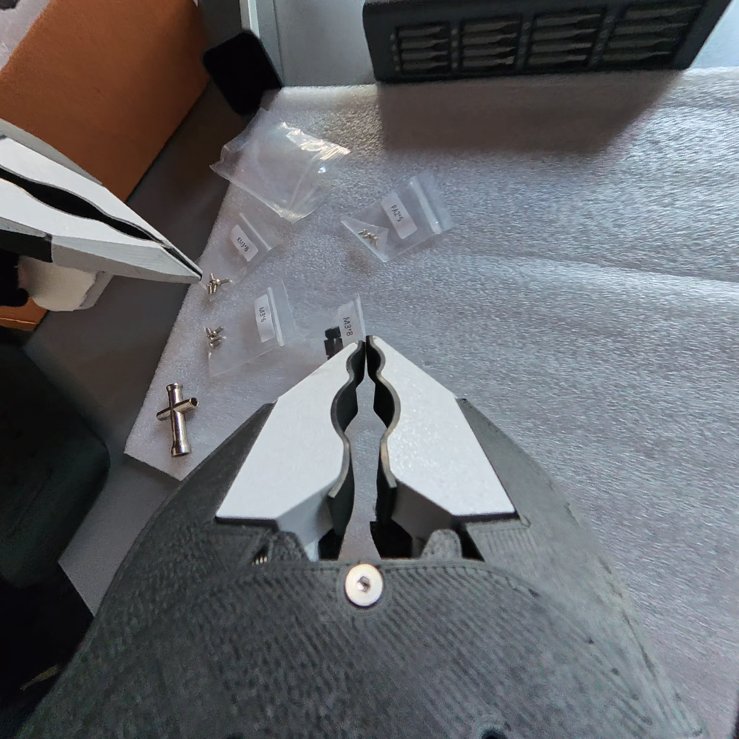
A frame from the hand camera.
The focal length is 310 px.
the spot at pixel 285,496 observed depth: 2.7 in
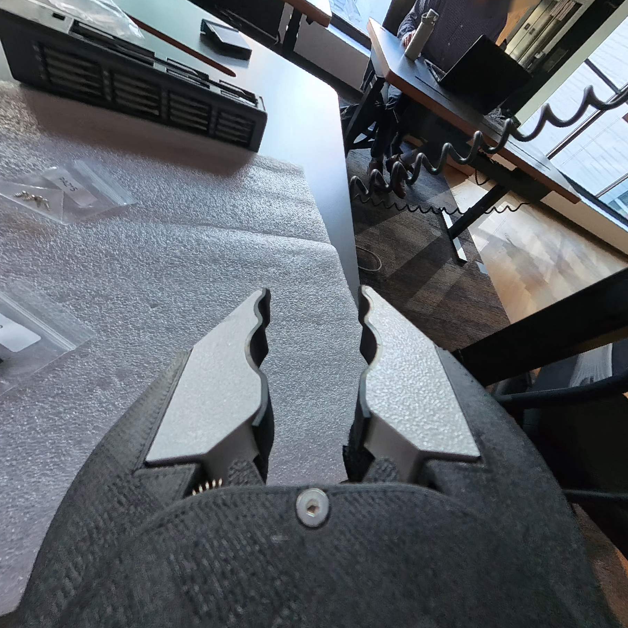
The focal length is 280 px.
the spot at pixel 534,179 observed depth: 55.1 in
